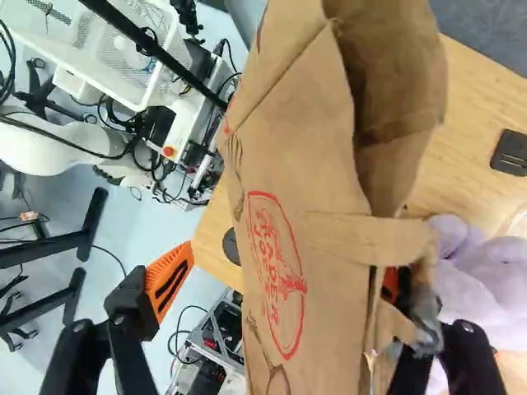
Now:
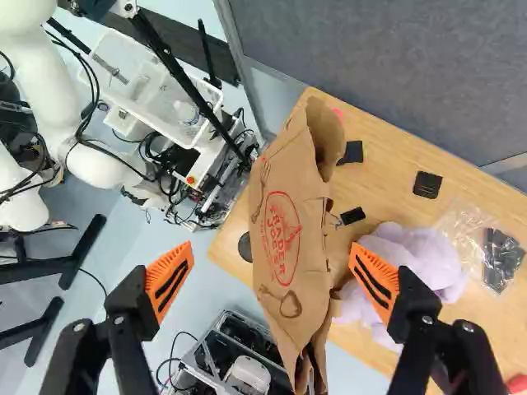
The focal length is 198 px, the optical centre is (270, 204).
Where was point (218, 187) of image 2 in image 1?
[208, 157]
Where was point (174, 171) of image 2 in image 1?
[148, 140]
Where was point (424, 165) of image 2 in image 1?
[513, 119]
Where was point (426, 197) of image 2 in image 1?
[511, 175]
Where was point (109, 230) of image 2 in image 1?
[112, 204]
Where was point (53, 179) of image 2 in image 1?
hidden
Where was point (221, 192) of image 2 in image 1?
[216, 161]
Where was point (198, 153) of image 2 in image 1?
[174, 113]
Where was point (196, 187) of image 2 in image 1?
[177, 160]
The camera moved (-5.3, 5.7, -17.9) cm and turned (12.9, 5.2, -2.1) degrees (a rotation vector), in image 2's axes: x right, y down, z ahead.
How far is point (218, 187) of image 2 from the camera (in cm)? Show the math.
Match in image 1: (208, 157)
Lens distortion: small
With the camera's turn undone = (208, 157) rotated by (-12.9, -5.2, 2.1) degrees = (191, 199)
Shift in x = 191 - 218 = -27 px
Pixels from centre = 191 - 270 = -79 px
Depth = (focal length * move right - pixels from centre * move ahead) / shift = (198 * (-5.3) - (-79) * (-17.9)) / (-27) = (-1049.4 - 1414.1) / (-27) = -2463.5 / (-27) = 91.2 cm
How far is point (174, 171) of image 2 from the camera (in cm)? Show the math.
Match in image 1: (148, 140)
Lens distortion: small
With the camera's turn undone = (148, 140) rotated by (-12.9, -5.2, 2.1) degrees = (130, 180)
Shift in x = 130 - 174 = -44 px
Pixels from centre = 130 - 270 = -140 px
Depth = (focal length * move right - pixels from centre * move ahead) / shift = (198 * (-5.3) - (-140) * (-17.9)) / (-44) = (-1049.4 - 2506) / (-44) = -3555.4 / (-44) = 80.8 cm
